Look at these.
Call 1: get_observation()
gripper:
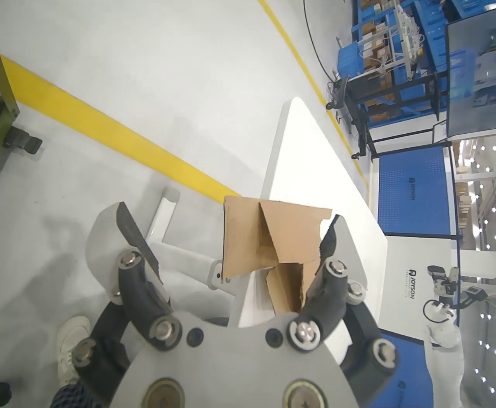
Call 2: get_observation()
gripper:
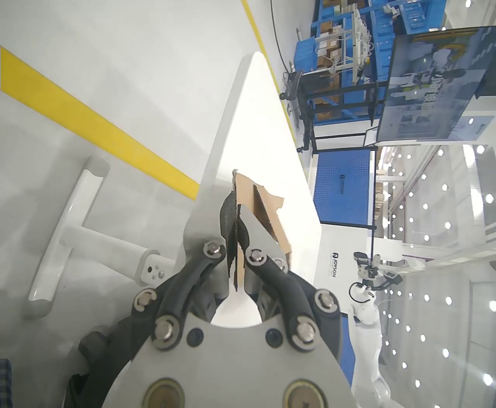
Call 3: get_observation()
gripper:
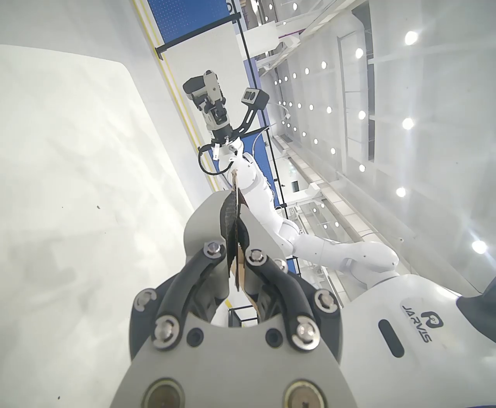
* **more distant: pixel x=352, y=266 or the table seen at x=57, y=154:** Pixel x=352, y=266.
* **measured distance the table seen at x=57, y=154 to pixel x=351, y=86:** 562 cm.
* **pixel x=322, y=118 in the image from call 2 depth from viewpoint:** 295 cm.
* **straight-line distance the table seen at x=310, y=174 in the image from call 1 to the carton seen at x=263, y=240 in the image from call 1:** 16 cm.
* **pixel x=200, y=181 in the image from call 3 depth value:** 280 cm.
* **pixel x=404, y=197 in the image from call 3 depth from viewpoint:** 382 cm.
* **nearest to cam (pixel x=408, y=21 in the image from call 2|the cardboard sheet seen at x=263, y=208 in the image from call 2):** The cardboard sheet seen at x=263, y=208 in the image from call 2.
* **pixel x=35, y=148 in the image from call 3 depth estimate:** 23 cm.
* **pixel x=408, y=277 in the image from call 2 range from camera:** 571 cm.
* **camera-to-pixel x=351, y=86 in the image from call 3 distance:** 416 cm.
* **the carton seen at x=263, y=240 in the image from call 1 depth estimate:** 19 cm.
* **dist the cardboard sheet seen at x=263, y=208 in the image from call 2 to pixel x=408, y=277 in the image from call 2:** 817 cm.
